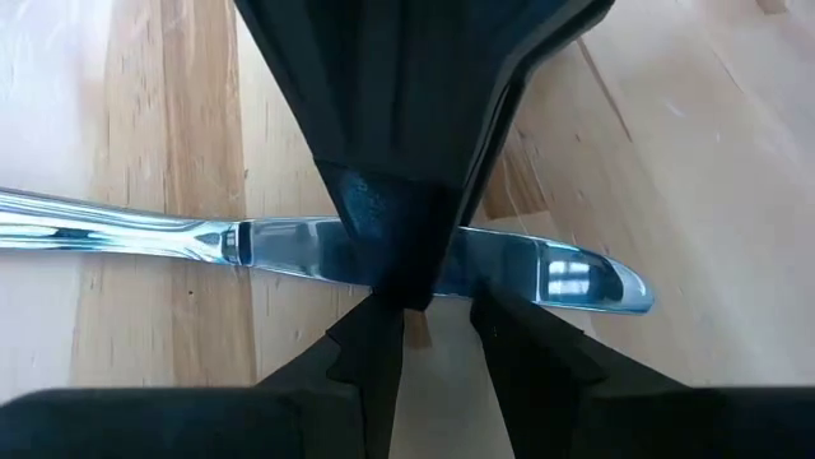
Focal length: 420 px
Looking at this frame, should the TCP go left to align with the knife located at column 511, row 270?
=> No.
